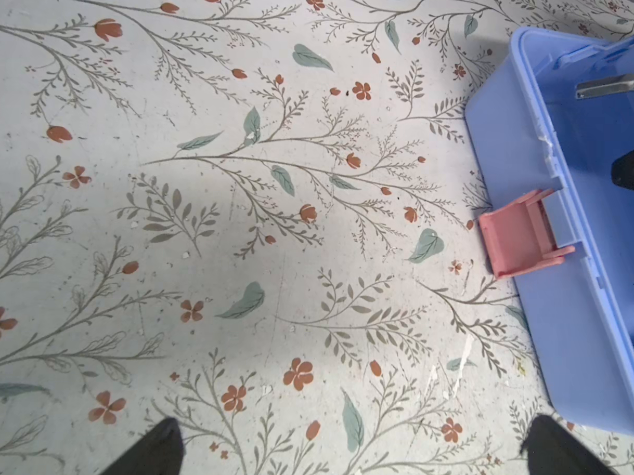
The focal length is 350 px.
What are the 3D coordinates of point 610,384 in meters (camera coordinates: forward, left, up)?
(0.189, -0.174, -0.082)

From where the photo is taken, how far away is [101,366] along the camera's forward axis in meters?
0.186

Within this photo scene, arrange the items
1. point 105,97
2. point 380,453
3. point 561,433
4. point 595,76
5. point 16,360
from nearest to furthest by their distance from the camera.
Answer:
point 561,433
point 16,360
point 380,453
point 105,97
point 595,76

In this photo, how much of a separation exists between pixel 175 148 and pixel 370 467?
212mm

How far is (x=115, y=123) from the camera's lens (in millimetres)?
222

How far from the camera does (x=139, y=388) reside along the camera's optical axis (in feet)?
0.611

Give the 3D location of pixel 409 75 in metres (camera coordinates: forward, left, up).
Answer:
(0.293, -0.080, 0.130)

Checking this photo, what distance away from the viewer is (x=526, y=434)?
0.742ft

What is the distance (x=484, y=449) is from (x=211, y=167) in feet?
0.799

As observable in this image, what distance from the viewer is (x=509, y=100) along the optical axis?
0.240 meters

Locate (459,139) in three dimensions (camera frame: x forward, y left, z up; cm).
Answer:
(28.7, -12.3, 7.8)

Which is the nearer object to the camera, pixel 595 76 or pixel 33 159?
pixel 33 159

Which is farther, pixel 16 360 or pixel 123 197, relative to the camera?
pixel 123 197

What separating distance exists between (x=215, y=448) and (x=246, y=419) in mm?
18

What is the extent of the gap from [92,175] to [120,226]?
3.2cm

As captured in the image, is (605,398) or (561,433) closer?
(561,433)

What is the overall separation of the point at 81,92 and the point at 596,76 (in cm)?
38.4

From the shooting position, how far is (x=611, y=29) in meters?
0.404

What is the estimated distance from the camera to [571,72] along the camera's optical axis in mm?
275

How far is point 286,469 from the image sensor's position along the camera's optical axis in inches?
7.48

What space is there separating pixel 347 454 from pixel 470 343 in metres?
0.108

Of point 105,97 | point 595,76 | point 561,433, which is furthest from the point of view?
point 595,76

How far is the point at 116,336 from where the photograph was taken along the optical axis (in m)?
0.191
